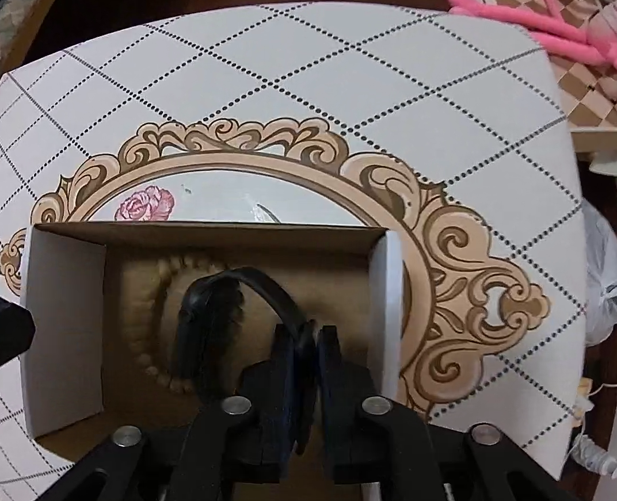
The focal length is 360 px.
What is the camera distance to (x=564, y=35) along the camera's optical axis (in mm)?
412

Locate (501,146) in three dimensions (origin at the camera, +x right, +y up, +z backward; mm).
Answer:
(123, 65, -195)

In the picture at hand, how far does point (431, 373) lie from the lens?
0.183 meters

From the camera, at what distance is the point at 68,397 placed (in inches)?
6.29

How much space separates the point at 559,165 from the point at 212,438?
244mm

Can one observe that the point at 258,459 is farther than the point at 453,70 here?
No

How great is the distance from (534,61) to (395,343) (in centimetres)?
23.9

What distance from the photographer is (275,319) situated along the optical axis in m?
0.191

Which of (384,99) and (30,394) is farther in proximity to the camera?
(384,99)

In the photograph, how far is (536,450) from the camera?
16.7 centimetres

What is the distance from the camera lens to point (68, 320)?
0.167 metres

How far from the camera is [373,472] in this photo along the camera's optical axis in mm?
69

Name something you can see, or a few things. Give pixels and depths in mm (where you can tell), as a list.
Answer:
- white patterned table (364, 85): 209 mm
- black wristwatch (214, 309)
- open cardboard box (68, 315): 168 mm
- beige bead necklace (145, 309)
- pink plush toy (600, 16)

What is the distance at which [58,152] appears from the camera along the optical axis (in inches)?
9.00

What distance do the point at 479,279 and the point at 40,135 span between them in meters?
0.356

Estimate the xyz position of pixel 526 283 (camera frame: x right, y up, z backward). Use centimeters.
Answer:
(13.1, -2.0, -18.3)

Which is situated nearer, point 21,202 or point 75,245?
point 75,245

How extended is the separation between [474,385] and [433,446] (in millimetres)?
138
